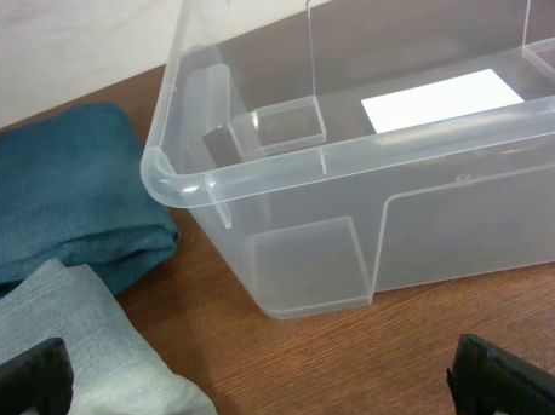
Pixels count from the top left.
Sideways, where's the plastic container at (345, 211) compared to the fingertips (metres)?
Right: 0.036 metres

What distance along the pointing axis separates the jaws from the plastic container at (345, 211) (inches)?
Roughly 3.5 inches

